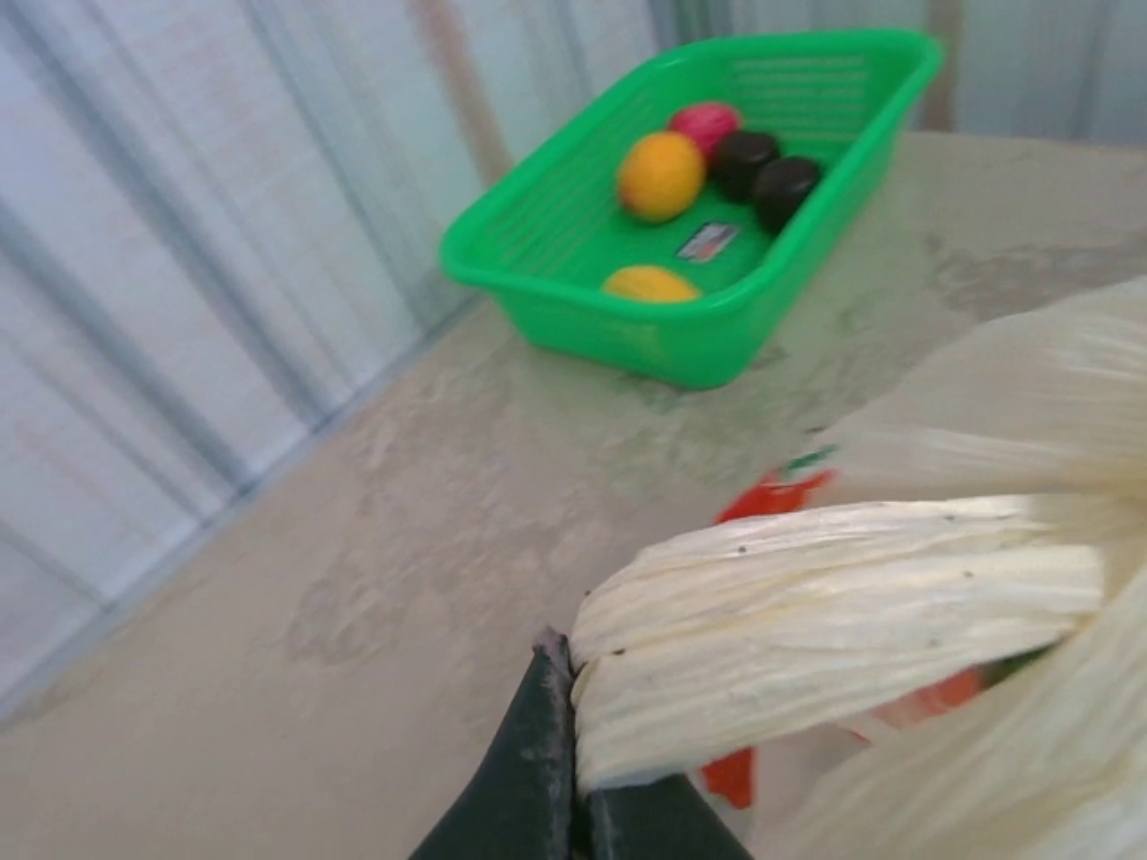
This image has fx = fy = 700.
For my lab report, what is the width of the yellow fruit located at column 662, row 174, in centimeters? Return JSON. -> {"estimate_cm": 7.2}
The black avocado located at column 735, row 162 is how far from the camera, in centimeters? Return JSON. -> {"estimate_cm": 57.7}
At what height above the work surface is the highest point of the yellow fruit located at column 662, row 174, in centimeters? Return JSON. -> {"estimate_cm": 7.2}
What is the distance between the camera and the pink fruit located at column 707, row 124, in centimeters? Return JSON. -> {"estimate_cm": 60.9}
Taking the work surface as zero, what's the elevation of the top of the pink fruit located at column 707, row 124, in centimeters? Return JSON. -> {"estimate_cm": 6.9}
